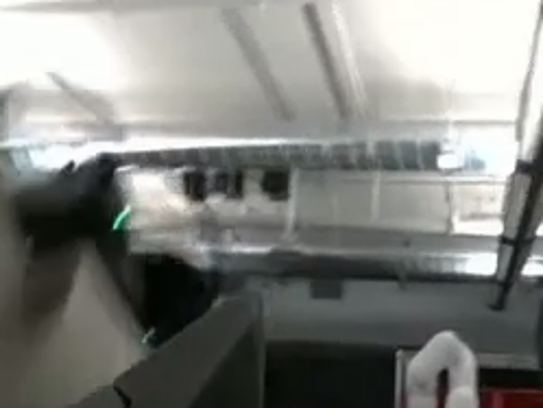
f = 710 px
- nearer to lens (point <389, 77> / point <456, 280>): point <389, 77>
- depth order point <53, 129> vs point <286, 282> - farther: point <286, 282>
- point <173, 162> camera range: 14.7 ft
